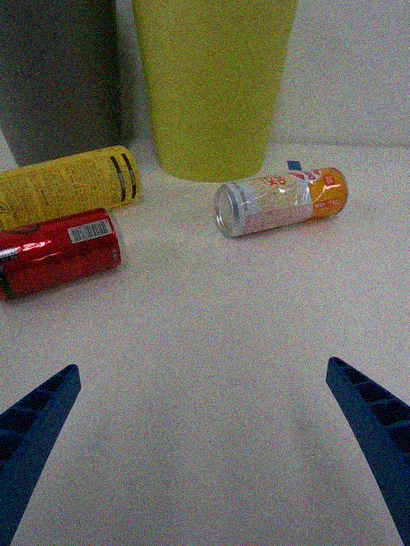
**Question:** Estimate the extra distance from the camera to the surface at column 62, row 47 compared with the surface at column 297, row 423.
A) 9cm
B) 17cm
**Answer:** B) 17cm

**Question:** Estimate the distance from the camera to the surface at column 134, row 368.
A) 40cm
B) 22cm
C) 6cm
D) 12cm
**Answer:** B) 22cm

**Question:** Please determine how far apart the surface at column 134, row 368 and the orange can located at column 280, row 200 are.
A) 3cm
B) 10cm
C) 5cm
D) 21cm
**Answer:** D) 21cm

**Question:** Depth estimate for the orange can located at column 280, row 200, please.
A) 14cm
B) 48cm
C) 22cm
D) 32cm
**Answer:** D) 32cm

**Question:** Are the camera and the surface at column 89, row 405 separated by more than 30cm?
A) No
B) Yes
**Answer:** A) No

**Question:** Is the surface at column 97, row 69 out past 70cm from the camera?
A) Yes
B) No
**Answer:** B) No

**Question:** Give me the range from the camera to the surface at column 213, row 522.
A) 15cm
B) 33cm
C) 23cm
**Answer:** A) 15cm

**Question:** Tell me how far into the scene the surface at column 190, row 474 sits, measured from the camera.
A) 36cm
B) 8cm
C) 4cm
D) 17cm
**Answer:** D) 17cm

